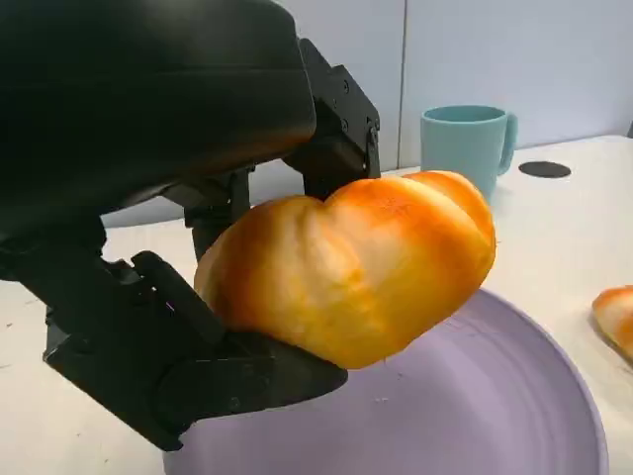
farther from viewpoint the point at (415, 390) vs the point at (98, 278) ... the point at (415, 390)
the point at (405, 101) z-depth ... 0.506 metres
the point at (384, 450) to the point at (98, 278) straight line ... 0.173 metres
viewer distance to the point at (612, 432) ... 0.197 metres
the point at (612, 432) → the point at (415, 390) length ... 0.099 metres
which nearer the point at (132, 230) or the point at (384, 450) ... the point at (384, 450)
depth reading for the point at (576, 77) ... 0.552 metres
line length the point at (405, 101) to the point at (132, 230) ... 0.374 metres
